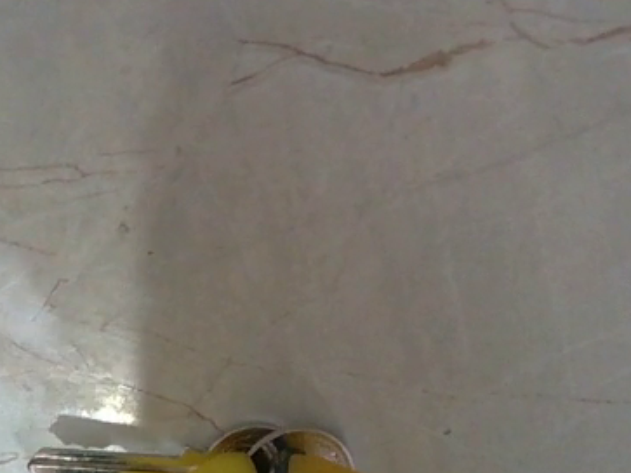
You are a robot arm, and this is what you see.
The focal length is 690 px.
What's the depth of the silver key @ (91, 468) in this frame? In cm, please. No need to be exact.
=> Roughly 10 cm from the viewpoint.
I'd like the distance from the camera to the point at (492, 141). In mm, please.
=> It's roughly 87 mm from the lens.
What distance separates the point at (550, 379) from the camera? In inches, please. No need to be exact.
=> The camera is 4 in from the point at (550, 379).
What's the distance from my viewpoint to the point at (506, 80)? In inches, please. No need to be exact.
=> Its depth is about 3 in.
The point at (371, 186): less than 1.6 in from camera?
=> No.
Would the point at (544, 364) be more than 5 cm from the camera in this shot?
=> Yes.
